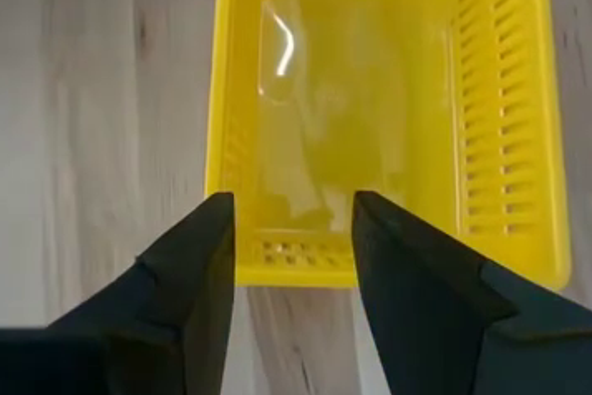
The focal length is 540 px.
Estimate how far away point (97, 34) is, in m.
0.253
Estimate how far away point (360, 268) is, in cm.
10.0
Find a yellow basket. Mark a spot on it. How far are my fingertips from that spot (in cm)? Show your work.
Where the fingertips would meet: pixel (300, 220), depth ≈ 11.0 cm
Yellow basket: pixel (385, 82), depth ≈ 24.7 cm
Ahead = object depth - fingertip depth = 24.7 - 11.0 = 13.7 cm
Right of the fingertips ≈ 5.2 cm
Down from the fingertips ≈ -3.9 cm
Total distance = √(ahead² + right² + down²) = √(13.7² + 5.2² + (-3.9)²) = 15.2 cm
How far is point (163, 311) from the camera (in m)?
0.060
